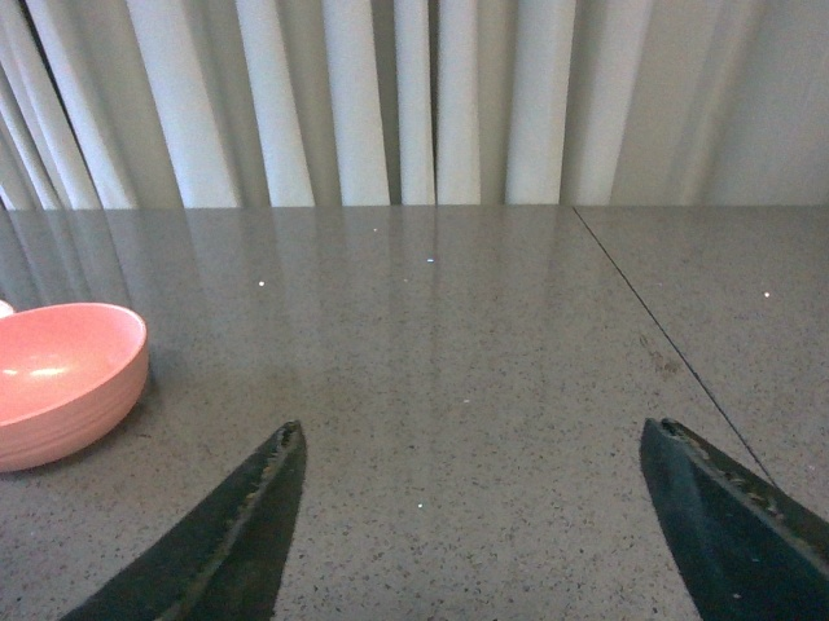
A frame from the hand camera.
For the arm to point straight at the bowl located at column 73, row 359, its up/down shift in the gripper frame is 14.6 cm down.
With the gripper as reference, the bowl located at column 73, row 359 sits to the left.
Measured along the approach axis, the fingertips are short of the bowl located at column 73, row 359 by 23.3 cm.
